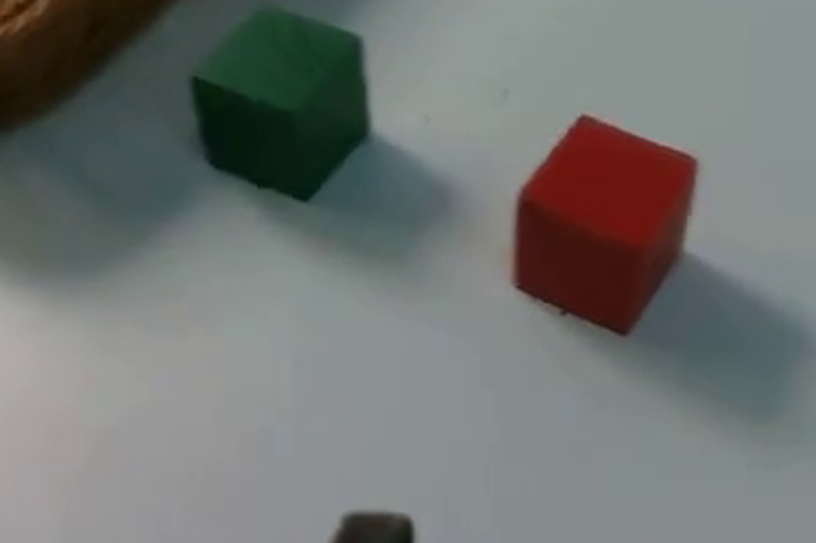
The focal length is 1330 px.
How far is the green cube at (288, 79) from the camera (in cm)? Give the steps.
Real size: about 6.9 cm
Edges: (255, 182), (309, 18)
Apparent size = sqrt((309 - 255)^2 + (182 - 18)^2) = 173 px
Depth = focal length * real size / apparent size = 1330 * 6.9 / 173 = 53.0 cm
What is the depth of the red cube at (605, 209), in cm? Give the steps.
Real size: about 6.9 cm
Edges: (565, 311), (635, 137)
Apparent size = sqrt((635 - 565)^2 + (311 - 137)^2) = 188 px
Depth = focal length * real size / apparent size = 1330 * 6.9 / 188 = 48.8 cm
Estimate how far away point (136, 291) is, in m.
0.51
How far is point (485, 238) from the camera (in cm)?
52.4
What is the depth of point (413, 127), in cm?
56.7
